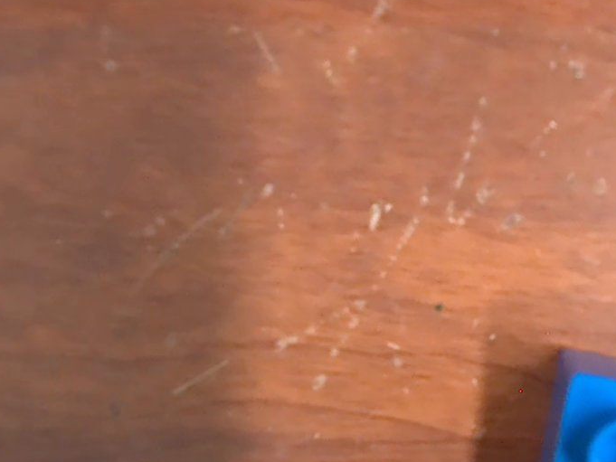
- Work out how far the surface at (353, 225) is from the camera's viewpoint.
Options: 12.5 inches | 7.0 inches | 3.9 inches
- 3.9 inches
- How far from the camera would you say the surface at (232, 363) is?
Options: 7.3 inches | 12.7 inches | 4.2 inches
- 4.2 inches
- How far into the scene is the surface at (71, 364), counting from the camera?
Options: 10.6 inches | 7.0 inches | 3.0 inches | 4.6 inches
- 4.6 inches
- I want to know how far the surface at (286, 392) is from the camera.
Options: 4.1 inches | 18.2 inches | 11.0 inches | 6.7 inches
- 4.1 inches
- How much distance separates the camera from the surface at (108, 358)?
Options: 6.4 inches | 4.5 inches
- 4.5 inches
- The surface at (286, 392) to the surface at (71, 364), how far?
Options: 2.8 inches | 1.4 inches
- 1.4 inches
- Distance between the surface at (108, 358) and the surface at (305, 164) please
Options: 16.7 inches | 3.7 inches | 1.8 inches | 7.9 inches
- 1.8 inches
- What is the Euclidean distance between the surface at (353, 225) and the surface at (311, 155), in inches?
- 0.5 inches
